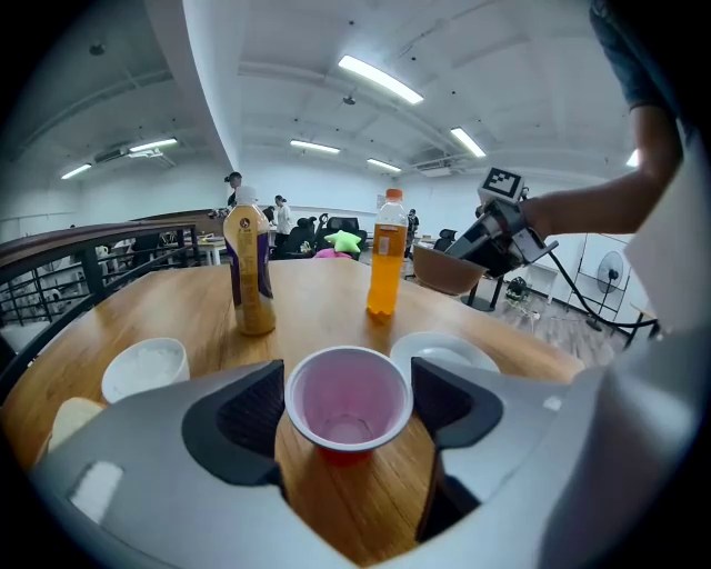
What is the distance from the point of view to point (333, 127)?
3.572 meters

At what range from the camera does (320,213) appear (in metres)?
5.921

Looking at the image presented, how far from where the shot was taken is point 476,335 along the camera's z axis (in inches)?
10.84

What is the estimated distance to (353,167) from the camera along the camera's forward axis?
18.782 ft

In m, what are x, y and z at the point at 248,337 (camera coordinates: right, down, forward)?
(-0.169, 0.089, 0.240)

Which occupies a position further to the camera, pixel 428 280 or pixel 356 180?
pixel 356 180

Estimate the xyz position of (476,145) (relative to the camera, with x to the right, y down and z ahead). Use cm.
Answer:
(256.3, -287.4, 243.2)

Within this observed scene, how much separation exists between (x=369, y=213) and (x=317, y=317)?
721.0 centimetres

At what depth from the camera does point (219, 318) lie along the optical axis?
0.276 meters

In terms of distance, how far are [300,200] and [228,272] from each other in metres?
5.764

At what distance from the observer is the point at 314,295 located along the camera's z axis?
42.5 cm

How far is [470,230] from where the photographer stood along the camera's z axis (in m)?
0.230

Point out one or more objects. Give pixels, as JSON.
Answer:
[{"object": "cup", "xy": [347, 399]}]

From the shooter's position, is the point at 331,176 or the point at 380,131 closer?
the point at 380,131

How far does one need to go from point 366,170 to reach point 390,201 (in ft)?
23.567

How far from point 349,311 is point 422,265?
7.59 inches

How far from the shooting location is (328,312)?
34.0 centimetres

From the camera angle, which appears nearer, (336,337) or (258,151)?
(336,337)
